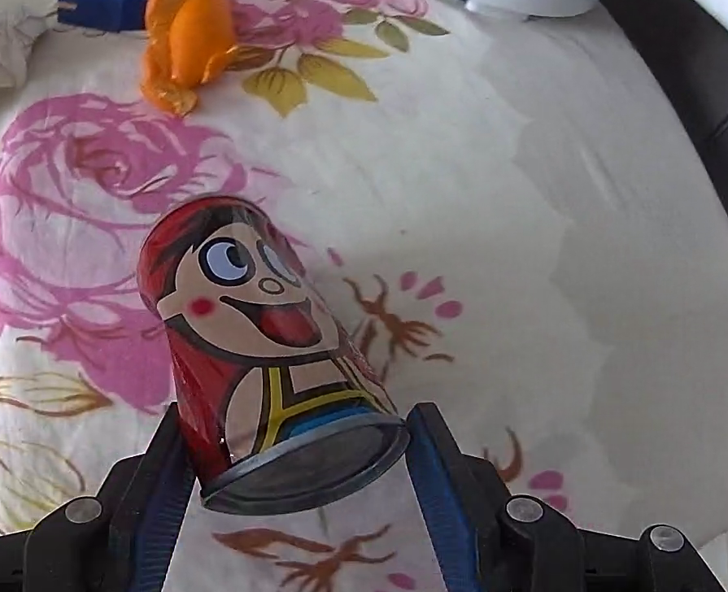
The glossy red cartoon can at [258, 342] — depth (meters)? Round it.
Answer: 0.10
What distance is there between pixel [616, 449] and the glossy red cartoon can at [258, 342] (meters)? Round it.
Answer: 0.15
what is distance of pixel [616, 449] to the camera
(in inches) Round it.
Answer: 7
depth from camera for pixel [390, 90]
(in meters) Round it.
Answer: 0.23
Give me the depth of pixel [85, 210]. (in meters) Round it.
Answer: 0.18
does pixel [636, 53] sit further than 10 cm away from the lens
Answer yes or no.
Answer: yes
